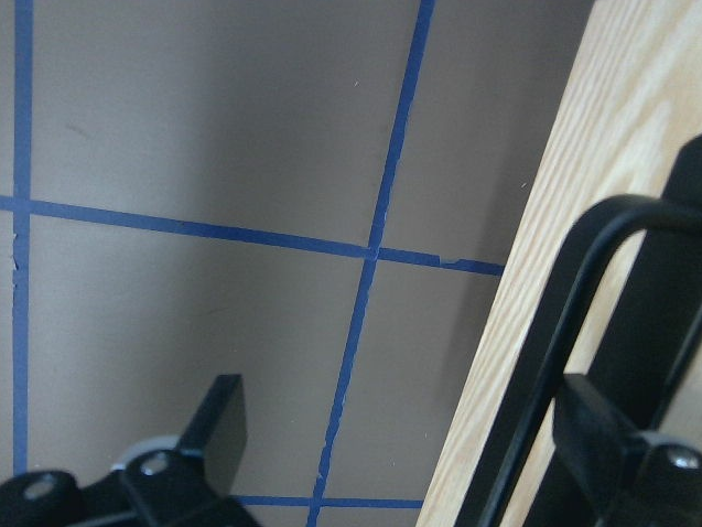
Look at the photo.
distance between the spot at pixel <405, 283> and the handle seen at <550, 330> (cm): 27.5
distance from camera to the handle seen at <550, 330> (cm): 12.9
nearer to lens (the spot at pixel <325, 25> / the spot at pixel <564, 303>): spot at pixel <564, 303>
